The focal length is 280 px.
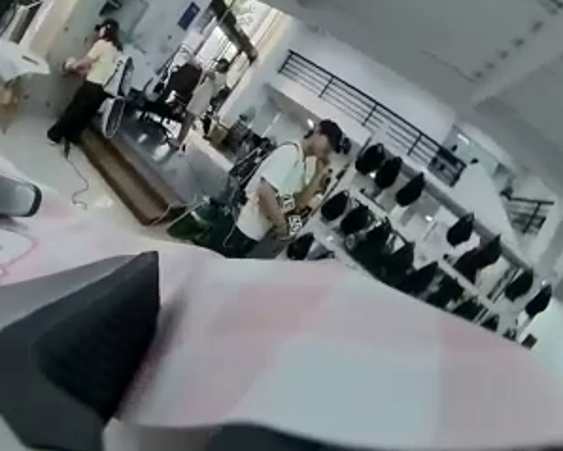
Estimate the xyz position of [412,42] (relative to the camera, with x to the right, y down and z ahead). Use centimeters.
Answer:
(135.8, -156.8, 238.5)

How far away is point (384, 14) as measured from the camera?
85.77 inches

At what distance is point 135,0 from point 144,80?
1340 mm

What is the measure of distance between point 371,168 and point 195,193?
2.144 metres

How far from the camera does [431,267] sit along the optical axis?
223.0 centimetres

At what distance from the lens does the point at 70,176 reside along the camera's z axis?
221.7cm

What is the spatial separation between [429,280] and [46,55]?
3.926m

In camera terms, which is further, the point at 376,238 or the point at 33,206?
the point at 376,238

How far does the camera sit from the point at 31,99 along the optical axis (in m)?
2.017

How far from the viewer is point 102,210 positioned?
2300mm

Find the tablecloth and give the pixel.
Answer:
(388, 374)

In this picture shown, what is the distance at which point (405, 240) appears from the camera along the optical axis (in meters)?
2.265

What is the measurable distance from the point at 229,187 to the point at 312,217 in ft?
2.707

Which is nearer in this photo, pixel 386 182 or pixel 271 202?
pixel 271 202

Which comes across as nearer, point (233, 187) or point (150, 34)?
point (233, 187)

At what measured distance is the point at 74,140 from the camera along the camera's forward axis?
247.4cm

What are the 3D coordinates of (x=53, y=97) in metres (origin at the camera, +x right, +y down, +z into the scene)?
(-2.459, -1.278, 2.234)

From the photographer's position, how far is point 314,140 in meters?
1.727
